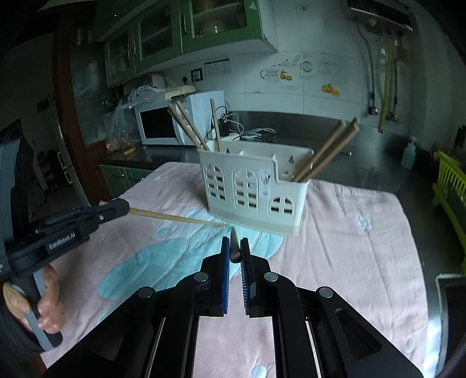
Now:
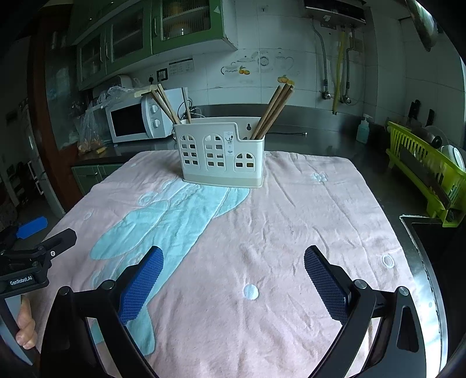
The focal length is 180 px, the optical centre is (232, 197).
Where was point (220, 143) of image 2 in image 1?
[254, 181]
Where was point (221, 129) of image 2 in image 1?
[256, 165]
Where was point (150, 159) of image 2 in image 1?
[176, 173]
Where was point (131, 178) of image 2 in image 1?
[152, 197]
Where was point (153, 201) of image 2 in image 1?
[171, 237]
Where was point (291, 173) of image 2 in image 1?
[334, 215]
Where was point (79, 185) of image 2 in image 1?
[106, 182]
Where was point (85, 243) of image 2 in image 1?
[94, 273]
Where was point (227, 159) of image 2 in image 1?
[261, 201]
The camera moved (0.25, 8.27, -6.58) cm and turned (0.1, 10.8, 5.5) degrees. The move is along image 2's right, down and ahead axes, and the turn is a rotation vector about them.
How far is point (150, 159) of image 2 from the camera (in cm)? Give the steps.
Match in image 1: (176, 173)
Lens distortion: too large to triangulate
Depth by eye ≈ 57.9 cm
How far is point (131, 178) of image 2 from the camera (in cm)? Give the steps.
Match in image 1: (152, 197)
Lens distortion: too large to triangulate
Depth by eye ≈ 46.8 cm
